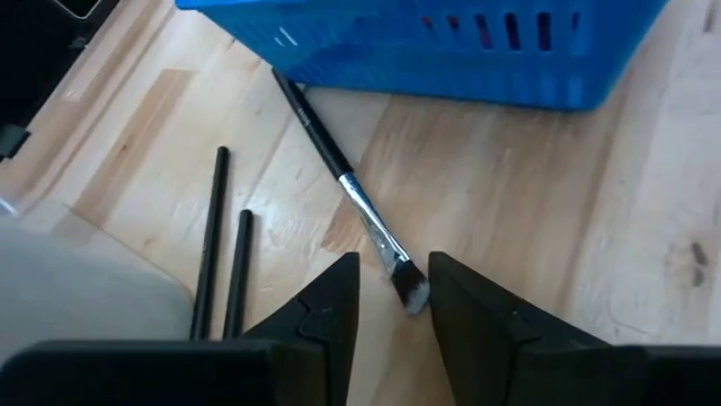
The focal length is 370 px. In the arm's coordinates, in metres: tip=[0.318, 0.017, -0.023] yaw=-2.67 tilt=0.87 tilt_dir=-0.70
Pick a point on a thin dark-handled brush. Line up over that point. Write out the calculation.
Thin dark-handled brush: at (409, 280)
Spot straight below the gripper: (396, 268)
Offset right in the image ≈ 0.007 m
Offset up in the image ≈ -0.007 m
Image right, in the arm's axes = (cos(yaw), sin(yaw)) = (cos(-2.67), sin(-2.67)) = (-0.891, -0.454)
Image up, in the arm's axes = (-sin(yaw), cos(yaw)) = (0.454, -0.891)
Move = offset right · image right + offset up · image up = 0.007 · (-0.891, -0.454) + (-0.007) · (0.454, -0.891) = (-0.009, 0.003) m
Goal = tip + move = (0.318, 0.017) + (-0.009, 0.003) = (0.309, 0.020) m
Distance to move = √((-0.009)² + 0.003²) = 0.009 m
Already lined up (within 0.02 m)? 0.009 < 0.02, so yes
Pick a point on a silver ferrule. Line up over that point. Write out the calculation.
Silver ferrule: at (391, 253)
Spot straight below the gripper: (396, 268)
Offset right in the image ≈ 0.002 m
Offset up in the image ≈ 0.001 m
Image right, in the arm's axes = (cos(yaw), sin(yaw)) = (cos(-2.67), sin(-2.67)) = (-0.891, -0.454)
Image up, in the arm's axes = (-sin(yaw), cos(yaw)) = (0.454, -0.891)
Move = offset right · image right + offset up · image up = 0.002 · (-0.891, -0.454) + 0.001 · (0.454, -0.891) = (-0.001, -0.002) m
Goal = tip + move = (0.318, 0.017) + (-0.001, -0.002) = (0.317, 0.015) m
Distance to move = √((-0.001)² + (-0.002)²) = 0.002 m
Already lined up (within 0.02 m)? 0.002 < 0.02, so yes
